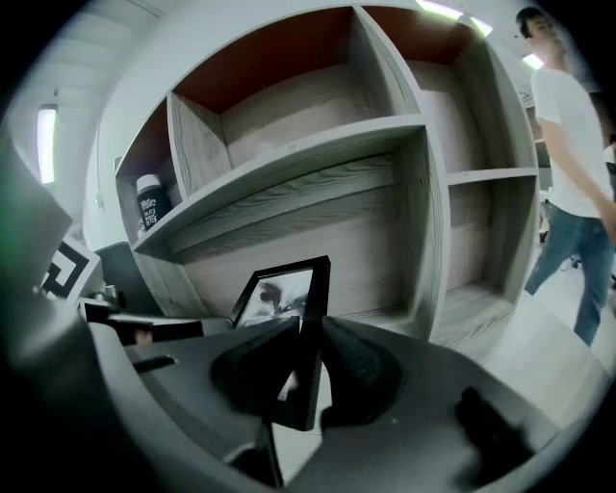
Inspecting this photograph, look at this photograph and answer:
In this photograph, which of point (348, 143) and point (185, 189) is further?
point (185, 189)

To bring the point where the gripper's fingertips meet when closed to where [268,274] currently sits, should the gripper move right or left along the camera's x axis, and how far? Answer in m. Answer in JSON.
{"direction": "left", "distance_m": 0.044}

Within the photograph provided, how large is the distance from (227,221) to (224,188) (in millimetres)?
152

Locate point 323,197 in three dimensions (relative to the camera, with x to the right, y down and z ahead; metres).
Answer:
(0.024, -0.085, 0.249)

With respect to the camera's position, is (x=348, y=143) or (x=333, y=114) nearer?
(x=348, y=143)

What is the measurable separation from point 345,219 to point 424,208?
140 mm

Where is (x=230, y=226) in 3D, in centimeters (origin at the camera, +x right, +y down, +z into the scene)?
(-17.4, -4.2, 29.2)

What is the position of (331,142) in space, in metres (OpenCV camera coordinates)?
(0.020, -0.100, 0.122)

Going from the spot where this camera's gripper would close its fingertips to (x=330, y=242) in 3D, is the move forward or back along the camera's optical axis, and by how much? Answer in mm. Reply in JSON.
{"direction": "forward", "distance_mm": 182}

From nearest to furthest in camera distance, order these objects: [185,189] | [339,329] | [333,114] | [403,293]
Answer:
[339,329] → [185,189] → [333,114] → [403,293]

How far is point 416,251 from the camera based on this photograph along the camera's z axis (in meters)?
0.207

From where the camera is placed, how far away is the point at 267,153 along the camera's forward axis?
129 millimetres

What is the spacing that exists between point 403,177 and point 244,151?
29.6 centimetres

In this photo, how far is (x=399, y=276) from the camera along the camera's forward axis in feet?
0.942

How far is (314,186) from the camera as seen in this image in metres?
0.241

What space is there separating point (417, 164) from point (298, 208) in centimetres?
20.6

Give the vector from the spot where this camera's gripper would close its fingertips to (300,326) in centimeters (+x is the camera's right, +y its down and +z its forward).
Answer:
(-0.1, 1.5, 0.7)

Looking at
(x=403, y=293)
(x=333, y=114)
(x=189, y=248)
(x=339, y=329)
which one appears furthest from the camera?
(x=189, y=248)

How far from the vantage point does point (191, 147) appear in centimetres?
16.5

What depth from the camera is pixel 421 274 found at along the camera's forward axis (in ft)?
0.658

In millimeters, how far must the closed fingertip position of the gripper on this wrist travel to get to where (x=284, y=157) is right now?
144

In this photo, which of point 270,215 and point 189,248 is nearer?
point 270,215

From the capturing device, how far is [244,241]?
1.034 feet

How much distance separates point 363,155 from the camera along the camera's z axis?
0.654 ft

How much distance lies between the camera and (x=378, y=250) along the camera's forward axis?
278mm

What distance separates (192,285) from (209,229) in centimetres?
24.7

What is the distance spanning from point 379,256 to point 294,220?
0.619ft
